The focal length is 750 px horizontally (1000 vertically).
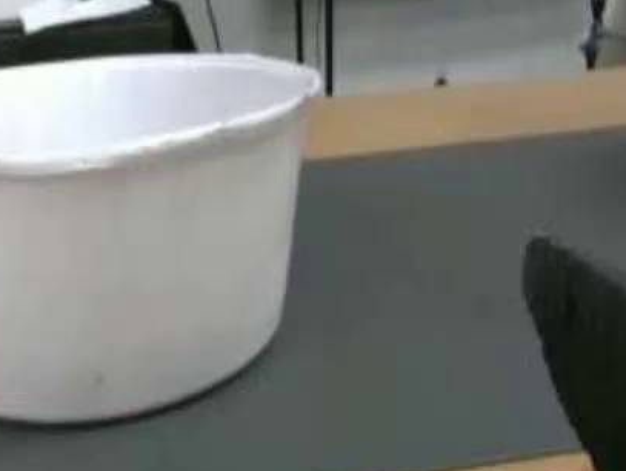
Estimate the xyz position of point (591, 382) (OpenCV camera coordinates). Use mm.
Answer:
(39, 16, 117)

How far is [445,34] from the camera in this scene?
336.4 cm

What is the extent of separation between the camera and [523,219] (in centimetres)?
53.6

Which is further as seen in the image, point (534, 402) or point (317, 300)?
point (317, 300)

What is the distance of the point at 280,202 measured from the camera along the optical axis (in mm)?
338

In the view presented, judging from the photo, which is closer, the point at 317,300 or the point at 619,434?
the point at 619,434

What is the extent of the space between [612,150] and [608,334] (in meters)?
0.609

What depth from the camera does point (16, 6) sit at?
81.6cm

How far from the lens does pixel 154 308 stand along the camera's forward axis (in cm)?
29.9

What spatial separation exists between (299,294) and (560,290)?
1.000 ft

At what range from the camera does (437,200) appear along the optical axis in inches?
22.49

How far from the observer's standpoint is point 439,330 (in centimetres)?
39.2

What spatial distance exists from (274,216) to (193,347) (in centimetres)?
5.7

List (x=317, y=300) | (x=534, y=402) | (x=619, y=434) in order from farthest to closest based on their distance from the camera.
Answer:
(x=317, y=300) → (x=534, y=402) → (x=619, y=434)

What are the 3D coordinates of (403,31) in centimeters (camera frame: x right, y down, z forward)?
(36.4, -65.0, 331.1)

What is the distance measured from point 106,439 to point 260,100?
0.171 meters

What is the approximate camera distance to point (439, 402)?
336mm

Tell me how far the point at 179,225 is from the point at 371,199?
29.6 cm

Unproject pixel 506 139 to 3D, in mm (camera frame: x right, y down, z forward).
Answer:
(169, -65, 719)

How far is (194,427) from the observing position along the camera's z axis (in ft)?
1.027

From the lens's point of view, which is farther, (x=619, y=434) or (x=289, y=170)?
(x=289, y=170)

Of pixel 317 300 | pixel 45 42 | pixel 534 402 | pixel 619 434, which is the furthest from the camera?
pixel 45 42
